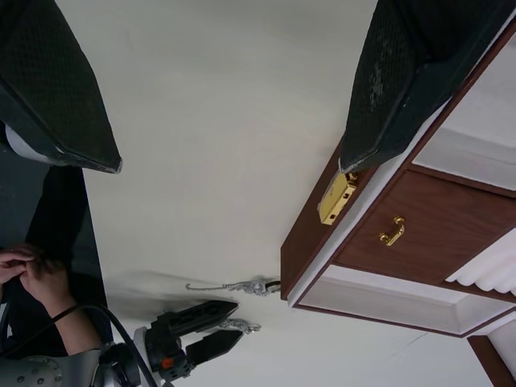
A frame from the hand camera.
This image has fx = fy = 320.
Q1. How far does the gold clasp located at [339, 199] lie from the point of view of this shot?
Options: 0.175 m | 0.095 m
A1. 0.175 m

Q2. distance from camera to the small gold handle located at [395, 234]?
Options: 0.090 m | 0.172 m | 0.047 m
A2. 0.172 m

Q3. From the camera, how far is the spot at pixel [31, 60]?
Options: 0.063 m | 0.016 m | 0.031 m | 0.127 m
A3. 0.063 m

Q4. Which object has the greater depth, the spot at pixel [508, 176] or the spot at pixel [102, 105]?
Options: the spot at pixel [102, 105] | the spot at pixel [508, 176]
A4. the spot at pixel [508, 176]

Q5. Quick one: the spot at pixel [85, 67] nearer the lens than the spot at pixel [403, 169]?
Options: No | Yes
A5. Yes

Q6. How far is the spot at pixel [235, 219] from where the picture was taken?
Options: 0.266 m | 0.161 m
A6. 0.266 m

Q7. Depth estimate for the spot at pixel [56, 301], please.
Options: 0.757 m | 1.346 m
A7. 0.757 m

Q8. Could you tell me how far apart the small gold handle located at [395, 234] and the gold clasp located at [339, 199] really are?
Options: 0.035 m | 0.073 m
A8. 0.035 m

